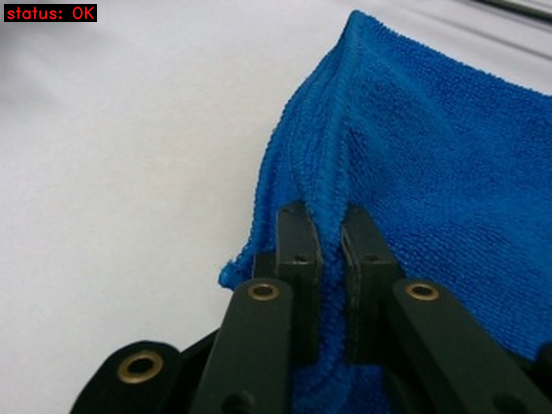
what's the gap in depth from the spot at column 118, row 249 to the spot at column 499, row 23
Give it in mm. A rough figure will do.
30mm.
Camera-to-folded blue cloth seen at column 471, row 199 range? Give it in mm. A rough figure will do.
131mm.
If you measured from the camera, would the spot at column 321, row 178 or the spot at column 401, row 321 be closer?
The spot at column 401, row 321.
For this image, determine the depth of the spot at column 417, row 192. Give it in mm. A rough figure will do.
129mm.
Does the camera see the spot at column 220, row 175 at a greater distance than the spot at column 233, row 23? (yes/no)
No.
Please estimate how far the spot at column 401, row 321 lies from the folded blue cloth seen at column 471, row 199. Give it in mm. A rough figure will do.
86mm.
